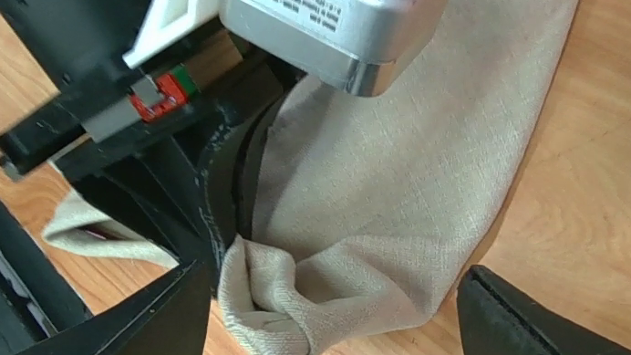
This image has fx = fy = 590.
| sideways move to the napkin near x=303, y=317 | left 0.3 inches |
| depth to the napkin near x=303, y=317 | 7.2 inches |
